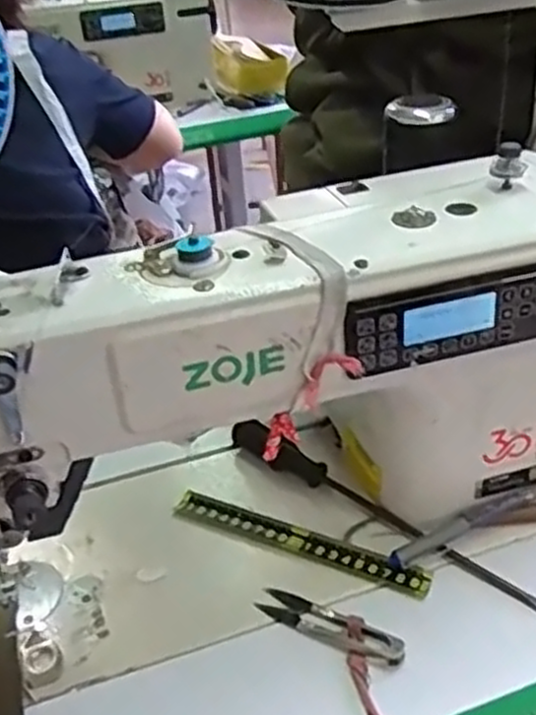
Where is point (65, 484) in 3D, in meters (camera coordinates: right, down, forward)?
(-0.124, 0.077, 0.490)

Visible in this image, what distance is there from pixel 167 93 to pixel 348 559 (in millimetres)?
1225

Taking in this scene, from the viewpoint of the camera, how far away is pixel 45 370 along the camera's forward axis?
432 mm

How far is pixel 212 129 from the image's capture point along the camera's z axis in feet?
4.874

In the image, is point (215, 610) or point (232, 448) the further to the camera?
point (232, 448)

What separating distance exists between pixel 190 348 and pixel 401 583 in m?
0.225

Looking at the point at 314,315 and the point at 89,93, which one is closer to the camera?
the point at 314,315

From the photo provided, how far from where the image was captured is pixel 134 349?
17.41 inches

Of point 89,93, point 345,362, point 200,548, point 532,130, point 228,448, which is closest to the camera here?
point 345,362

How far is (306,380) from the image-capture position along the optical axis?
476mm

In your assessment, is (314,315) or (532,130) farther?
(532,130)

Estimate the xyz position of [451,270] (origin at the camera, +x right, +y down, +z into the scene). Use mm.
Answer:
(111, -53, 471)

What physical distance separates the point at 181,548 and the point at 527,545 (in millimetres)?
247

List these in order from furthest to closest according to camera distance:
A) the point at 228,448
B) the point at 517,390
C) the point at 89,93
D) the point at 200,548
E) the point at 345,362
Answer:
1. the point at 89,93
2. the point at 228,448
3. the point at 200,548
4. the point at 517,390
5. the point at 345,362

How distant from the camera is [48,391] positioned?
1.441ft

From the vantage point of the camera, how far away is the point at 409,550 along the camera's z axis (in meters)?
0.543

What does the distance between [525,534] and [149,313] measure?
1.037 ft

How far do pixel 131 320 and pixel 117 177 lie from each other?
4.050 feet

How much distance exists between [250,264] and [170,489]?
24.6 cm

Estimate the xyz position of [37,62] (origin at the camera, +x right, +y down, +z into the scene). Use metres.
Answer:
(-0.337, -0.433, 1.142)

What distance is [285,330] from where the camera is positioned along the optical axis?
1.496ft

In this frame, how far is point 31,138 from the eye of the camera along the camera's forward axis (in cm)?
103.2

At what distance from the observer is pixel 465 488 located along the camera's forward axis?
56.6cm
